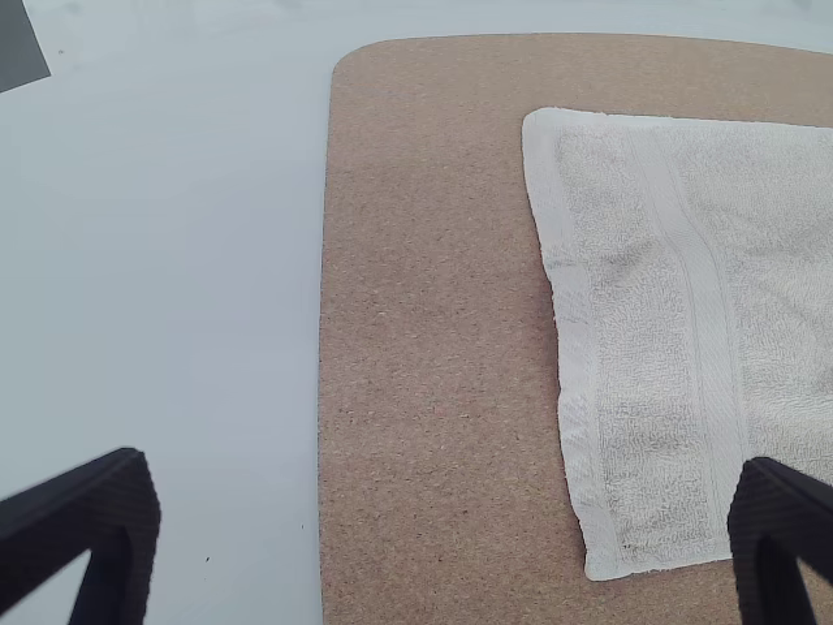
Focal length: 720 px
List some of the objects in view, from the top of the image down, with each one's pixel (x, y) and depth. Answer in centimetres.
- white towel: [689, 263], 34.7 cm
- brown cork board: [443, 495], 28.8 cm

